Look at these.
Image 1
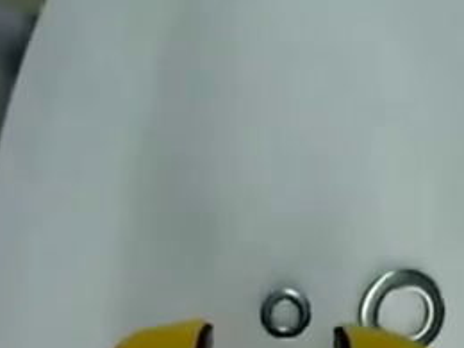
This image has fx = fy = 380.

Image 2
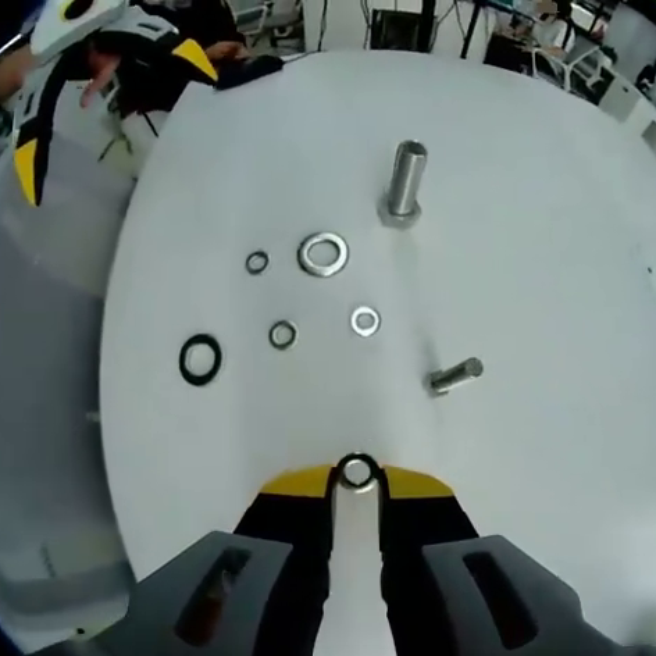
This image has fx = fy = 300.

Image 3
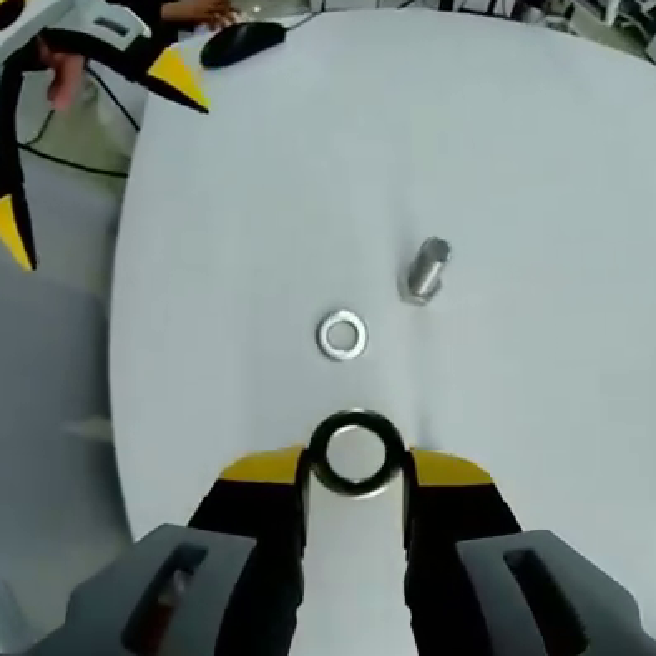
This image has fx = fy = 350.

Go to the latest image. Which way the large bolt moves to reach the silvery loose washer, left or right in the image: left.
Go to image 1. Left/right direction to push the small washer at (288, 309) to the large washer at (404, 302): right.
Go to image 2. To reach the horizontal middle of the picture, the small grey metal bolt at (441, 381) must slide left.
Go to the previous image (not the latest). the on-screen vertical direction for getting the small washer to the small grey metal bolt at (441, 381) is down
